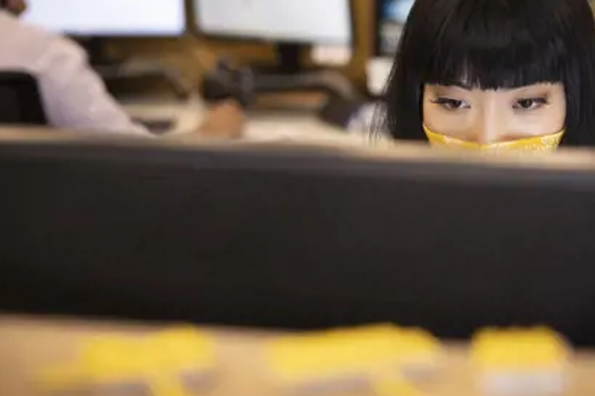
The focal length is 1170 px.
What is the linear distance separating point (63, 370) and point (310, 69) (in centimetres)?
257

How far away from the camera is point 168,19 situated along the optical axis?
324cm

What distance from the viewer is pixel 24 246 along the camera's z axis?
91 centimetres

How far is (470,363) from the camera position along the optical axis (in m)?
0.69

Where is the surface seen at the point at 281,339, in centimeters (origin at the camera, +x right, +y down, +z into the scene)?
(-1, 9, 74)

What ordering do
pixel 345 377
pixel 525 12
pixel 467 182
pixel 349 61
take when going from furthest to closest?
pixel 349 61 → pixel 525 12 → pixel 467 182 → pixel 345 377

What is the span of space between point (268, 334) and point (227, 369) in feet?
0.25

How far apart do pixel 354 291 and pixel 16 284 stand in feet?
0.87

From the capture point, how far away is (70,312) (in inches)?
35.2

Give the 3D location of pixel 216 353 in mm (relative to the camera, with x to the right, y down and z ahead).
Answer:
(-49, 93, 712)

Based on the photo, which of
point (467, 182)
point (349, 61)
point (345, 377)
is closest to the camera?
point (345, 377)

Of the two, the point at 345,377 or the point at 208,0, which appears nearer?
the point at 345,377

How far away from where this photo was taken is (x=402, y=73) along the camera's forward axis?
154 cm

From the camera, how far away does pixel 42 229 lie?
897 millimetres

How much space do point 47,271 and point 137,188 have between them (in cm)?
10

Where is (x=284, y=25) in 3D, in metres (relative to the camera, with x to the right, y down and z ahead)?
(-0.04, -0.46, 3.14)

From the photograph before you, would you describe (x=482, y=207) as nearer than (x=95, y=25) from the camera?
Yes

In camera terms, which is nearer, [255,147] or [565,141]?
[255,147]

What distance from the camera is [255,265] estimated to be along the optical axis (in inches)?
33.4

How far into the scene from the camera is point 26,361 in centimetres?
72

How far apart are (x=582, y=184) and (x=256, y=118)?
7.46ft

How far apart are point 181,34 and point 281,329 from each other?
2.50 metres

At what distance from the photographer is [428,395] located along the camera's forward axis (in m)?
0.66
